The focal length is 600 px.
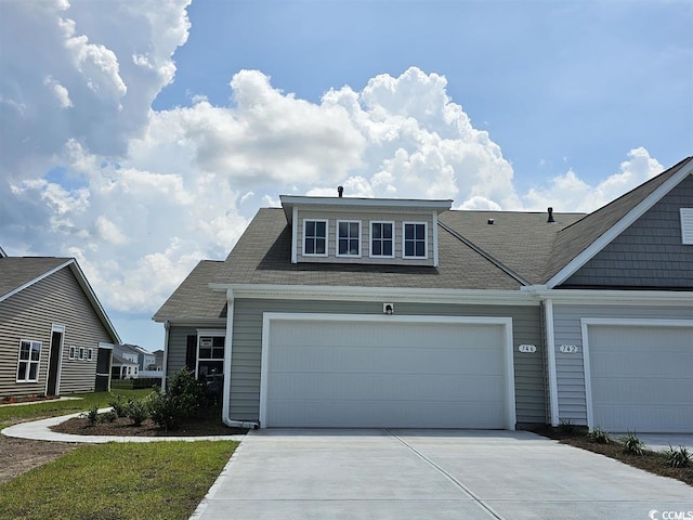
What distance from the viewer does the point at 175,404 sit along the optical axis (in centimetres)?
1179

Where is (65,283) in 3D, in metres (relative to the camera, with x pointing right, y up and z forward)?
(-11.20, -0.93, 23.98)

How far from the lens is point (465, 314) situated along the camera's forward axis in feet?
43.4

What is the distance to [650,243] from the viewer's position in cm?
1356

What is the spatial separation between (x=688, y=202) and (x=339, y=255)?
8157mm

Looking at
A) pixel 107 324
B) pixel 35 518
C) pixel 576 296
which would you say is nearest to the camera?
pixel 35 518

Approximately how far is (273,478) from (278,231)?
10.3 meters

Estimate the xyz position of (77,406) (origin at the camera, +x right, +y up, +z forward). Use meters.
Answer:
(-7.95, -4.34, 17.78)

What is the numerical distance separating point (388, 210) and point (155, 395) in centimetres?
691

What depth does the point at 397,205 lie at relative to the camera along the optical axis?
48.8ft

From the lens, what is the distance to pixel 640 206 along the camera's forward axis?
13469mm

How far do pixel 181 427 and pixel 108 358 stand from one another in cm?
2013

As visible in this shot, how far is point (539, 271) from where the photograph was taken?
14500 millimetres

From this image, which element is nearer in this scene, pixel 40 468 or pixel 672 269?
pixel 40 468

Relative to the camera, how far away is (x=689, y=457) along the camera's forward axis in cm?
891

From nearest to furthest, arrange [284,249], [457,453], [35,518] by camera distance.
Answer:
[35,518], [457,453], [284,249]

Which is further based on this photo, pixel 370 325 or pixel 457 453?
pixel 370 325

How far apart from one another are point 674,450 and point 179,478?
24.8 ft

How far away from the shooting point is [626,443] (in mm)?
9797

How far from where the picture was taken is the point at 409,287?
13102 mm

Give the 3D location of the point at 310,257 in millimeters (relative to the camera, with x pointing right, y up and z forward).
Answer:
(-887, 66, 14703)

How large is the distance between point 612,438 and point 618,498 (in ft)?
17.6

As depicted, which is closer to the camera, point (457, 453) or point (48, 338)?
point (457, 453)
